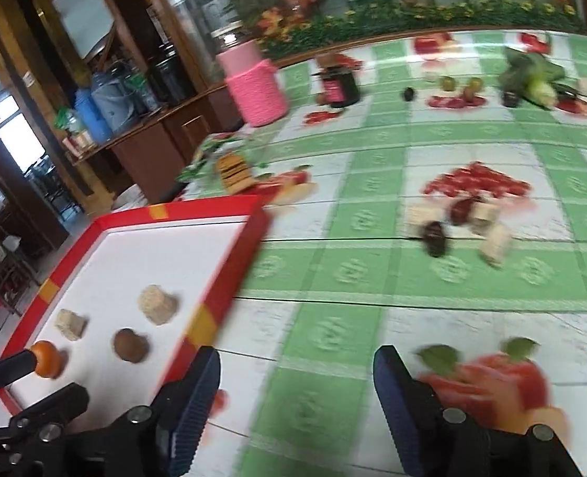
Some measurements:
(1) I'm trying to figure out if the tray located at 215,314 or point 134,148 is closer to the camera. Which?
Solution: the tray located at 215,314
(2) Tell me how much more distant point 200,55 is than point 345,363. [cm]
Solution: 112.3 cm
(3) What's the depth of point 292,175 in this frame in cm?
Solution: 34.8 cm
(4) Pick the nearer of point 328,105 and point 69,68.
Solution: point 328,105
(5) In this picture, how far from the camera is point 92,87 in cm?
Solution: 126.4 cm
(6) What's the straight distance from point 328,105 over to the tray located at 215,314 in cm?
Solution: 39.5 cm
